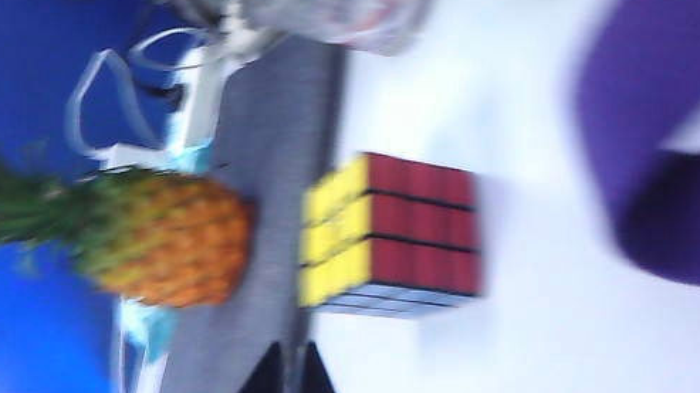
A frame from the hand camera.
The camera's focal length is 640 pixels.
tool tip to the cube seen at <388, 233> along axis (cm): 13.9
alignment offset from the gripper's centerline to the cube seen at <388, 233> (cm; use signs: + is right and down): 2.1, 10.6
